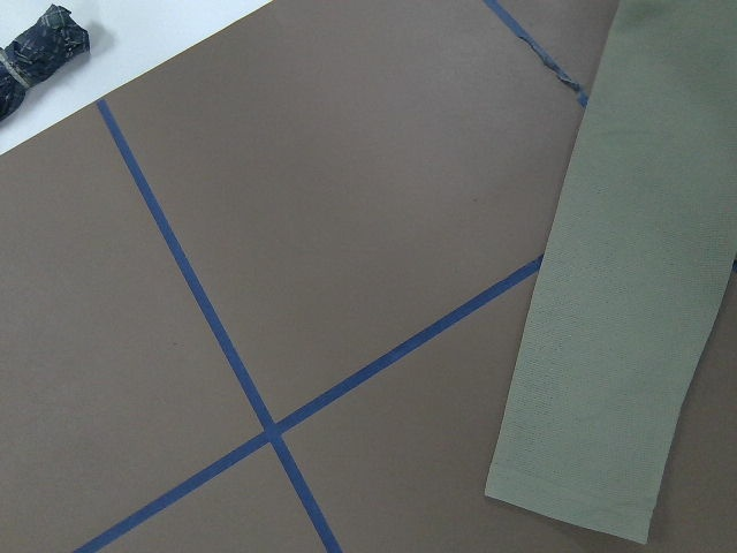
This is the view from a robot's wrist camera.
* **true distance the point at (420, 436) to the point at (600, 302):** 18.5 centimeters
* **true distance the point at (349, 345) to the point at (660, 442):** 25.3 centimeters
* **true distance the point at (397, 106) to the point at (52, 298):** 37.5 centimeters
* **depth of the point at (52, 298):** 49.8 centimeters
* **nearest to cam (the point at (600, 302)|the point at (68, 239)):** the point at (600, 302)
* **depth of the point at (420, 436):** 42.8 centimeters
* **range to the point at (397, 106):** 52.4 centimeters
